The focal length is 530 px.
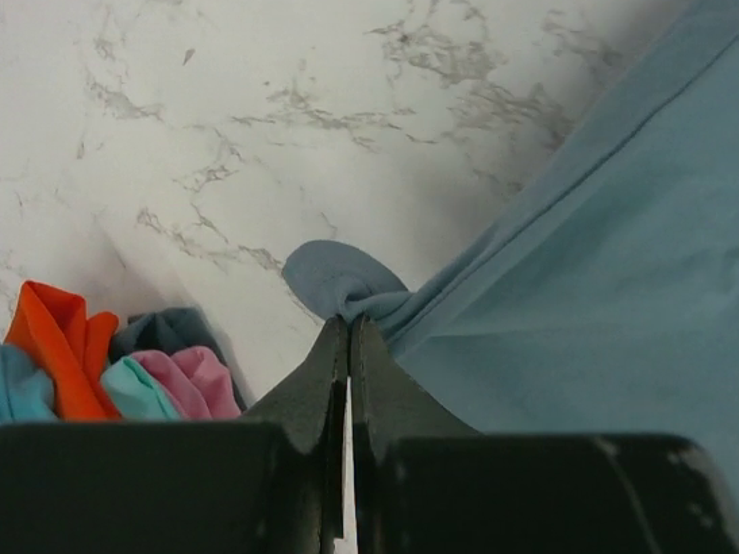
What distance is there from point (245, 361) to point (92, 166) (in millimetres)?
181

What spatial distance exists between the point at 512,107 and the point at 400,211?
82 millimetres

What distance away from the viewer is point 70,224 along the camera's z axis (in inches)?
15.04

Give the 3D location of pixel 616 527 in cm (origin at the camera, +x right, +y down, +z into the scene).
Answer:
(1.4, 1.4, 3.1)

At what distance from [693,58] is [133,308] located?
14.03 inches

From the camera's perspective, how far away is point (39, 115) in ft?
1.256

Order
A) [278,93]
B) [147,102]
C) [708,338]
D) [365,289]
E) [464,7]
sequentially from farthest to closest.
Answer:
[147,102]
[278,93]
[464,7]
[708,338]
[365,289]

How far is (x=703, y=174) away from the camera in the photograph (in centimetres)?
22.5

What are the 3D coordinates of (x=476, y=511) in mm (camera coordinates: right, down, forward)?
(6, 14, 31)

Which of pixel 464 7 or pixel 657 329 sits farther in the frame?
pixel 464 7

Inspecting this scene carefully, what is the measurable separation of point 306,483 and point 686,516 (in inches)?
1.15

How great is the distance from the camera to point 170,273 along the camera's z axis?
35.8 centimetres

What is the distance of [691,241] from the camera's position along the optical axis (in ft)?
0.764

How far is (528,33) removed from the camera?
10.85 inches

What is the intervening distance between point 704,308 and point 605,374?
52mm

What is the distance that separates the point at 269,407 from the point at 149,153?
31.9 cm

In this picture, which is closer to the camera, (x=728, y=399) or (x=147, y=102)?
(x=728, y=399)

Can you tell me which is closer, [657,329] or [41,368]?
[657,329]

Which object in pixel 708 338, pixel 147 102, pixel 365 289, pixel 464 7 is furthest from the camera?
pixel 147 102

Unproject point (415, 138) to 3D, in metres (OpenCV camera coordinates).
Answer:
(0.026, -0.079, 0.299)

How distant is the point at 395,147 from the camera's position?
0.995 feet

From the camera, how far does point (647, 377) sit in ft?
0.823

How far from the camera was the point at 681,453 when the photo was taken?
3.4 centimetres
